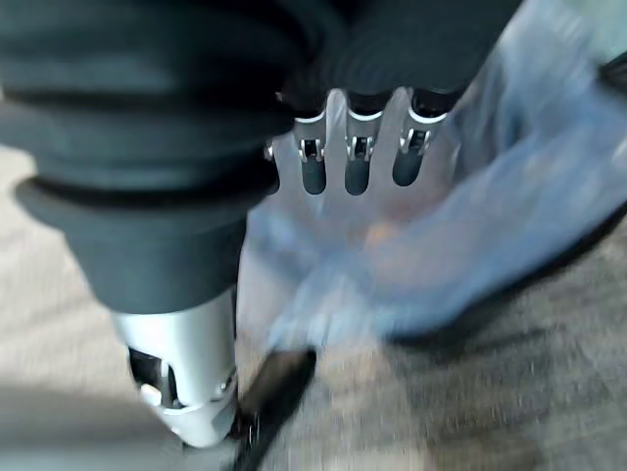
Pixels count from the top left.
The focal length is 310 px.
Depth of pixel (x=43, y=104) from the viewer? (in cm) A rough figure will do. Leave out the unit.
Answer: 7
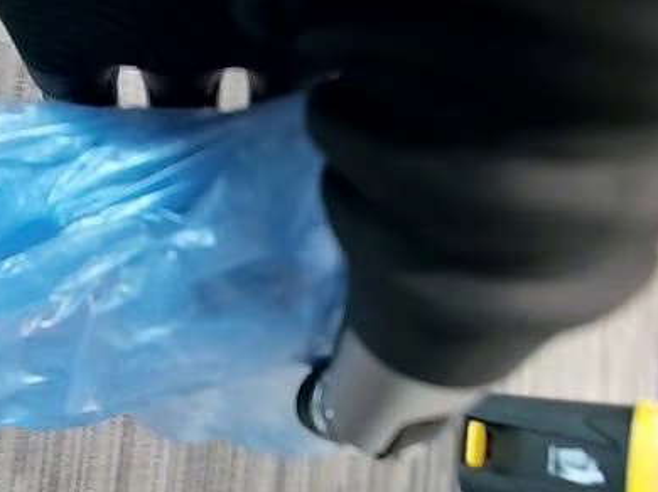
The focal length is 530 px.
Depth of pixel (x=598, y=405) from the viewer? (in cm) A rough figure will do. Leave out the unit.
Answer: 135
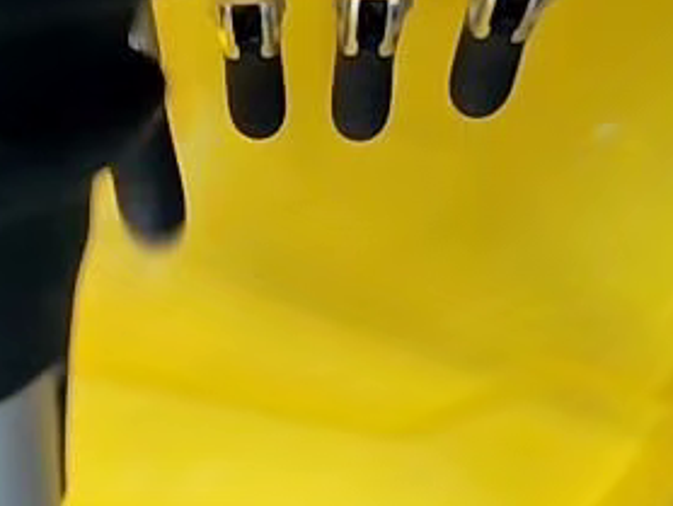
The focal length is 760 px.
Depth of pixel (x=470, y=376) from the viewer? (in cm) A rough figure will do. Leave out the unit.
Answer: 25
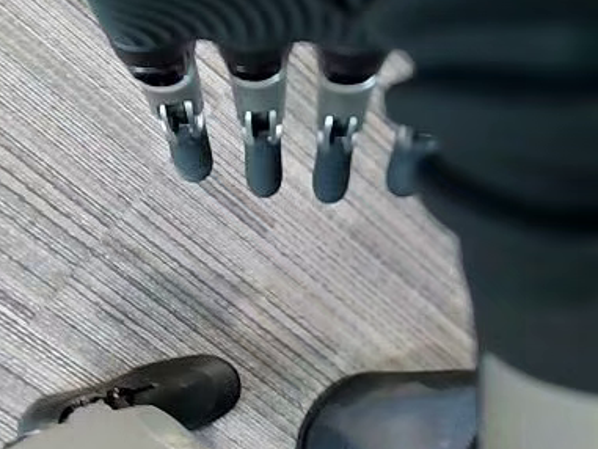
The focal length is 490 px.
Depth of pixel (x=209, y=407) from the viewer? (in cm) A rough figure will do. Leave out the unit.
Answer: 43
